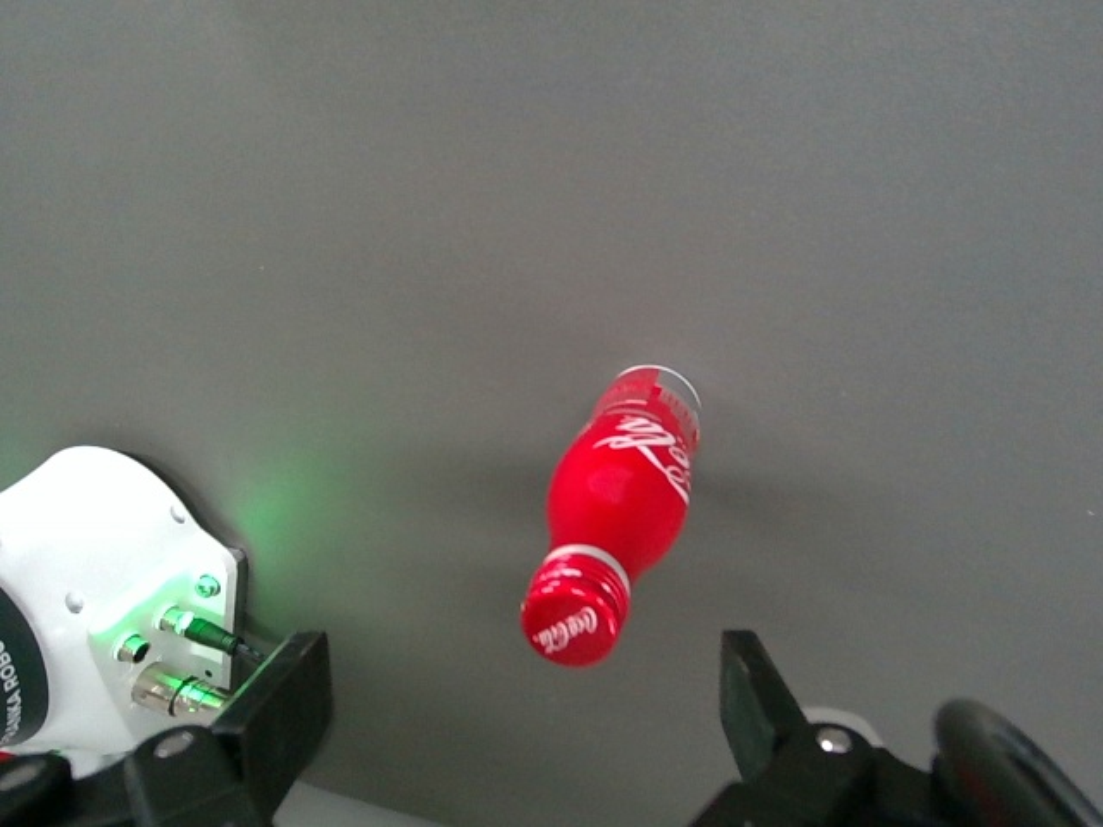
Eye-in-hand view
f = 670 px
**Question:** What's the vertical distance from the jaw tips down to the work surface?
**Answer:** About 201 millimeters

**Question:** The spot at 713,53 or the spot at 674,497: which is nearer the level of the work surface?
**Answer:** The spot at 713,53

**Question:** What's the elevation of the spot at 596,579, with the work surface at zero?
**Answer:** About 176 millimeters

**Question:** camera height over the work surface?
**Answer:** About 327 millimeters

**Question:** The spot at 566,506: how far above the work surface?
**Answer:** About 135 millimeters

